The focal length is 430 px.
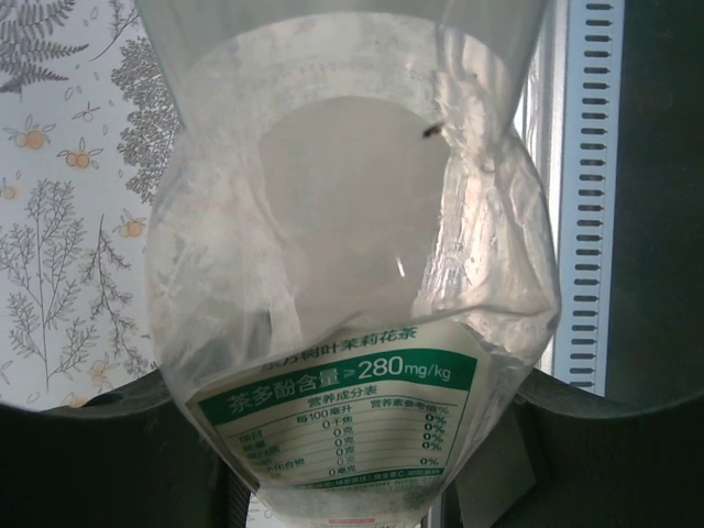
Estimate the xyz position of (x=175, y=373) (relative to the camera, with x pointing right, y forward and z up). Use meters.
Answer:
(-0.036, 0.091, -0.023)

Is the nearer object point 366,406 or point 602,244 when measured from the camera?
point 366,406

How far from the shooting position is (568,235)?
1.038 feet

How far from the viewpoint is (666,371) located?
1.059 ft

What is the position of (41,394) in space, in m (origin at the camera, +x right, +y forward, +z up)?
(-0.228, 0.317, -0.096)

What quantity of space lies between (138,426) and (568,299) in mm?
323

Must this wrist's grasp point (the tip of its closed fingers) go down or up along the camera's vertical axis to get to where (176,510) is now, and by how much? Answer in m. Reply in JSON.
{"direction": "down", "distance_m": 0.024}

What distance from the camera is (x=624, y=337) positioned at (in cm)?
32.1

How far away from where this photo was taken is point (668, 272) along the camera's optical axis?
31.9 centimetres

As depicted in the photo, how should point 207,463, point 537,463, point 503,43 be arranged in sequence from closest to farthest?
point 537,463
point 207,463
point 503,43

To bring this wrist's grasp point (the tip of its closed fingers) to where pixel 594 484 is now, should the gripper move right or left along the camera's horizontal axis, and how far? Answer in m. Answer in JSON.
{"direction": "right", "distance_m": 0.030}

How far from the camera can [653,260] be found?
1.045 ft

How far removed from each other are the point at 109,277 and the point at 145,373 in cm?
7.5

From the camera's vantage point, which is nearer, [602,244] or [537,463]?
[537,463]

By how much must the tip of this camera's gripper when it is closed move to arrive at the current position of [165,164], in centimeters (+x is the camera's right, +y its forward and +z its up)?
(-13.3, 16.0, 9.1)

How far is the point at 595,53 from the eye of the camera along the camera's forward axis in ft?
1.016

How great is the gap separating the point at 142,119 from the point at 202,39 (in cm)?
7.1

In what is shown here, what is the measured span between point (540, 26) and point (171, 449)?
0.355 meters

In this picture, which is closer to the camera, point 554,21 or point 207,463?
point 207,463

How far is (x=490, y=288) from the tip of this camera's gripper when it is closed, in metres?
0.180

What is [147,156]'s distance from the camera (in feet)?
1.014

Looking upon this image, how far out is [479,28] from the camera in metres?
0.305

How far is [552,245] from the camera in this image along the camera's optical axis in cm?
30.8

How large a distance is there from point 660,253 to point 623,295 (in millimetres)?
42

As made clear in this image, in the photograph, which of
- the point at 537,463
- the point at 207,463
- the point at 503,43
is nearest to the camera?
the point at 537,463

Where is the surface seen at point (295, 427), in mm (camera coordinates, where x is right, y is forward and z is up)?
(-8, 68, -26)
